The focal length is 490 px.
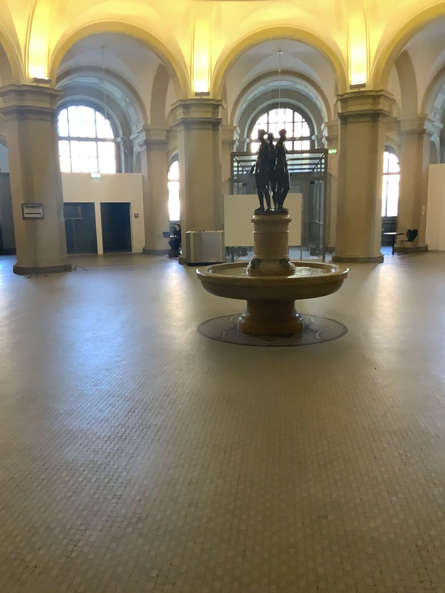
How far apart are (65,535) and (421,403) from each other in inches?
112

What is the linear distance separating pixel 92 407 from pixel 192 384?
35.8 inches

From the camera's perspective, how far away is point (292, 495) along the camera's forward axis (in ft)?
8.70

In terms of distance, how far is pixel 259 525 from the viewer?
2402 mm

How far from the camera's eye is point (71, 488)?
276cm

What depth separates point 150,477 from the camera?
9.40ft

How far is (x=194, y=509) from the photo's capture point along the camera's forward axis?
2541 mm

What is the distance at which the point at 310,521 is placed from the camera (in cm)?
244

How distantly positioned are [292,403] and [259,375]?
0.70 metres

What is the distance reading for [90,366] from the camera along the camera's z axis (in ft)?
16.2

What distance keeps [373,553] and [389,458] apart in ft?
3.05

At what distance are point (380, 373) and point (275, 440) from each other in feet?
5.77

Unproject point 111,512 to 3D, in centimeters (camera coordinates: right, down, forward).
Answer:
(-57, 114, 254)

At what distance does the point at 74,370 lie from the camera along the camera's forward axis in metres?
4.80

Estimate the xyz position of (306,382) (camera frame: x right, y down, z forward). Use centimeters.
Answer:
(76, 83, 443)

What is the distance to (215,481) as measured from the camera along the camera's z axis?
281cm

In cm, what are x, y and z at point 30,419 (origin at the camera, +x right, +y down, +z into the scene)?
(-144, 97, 371)
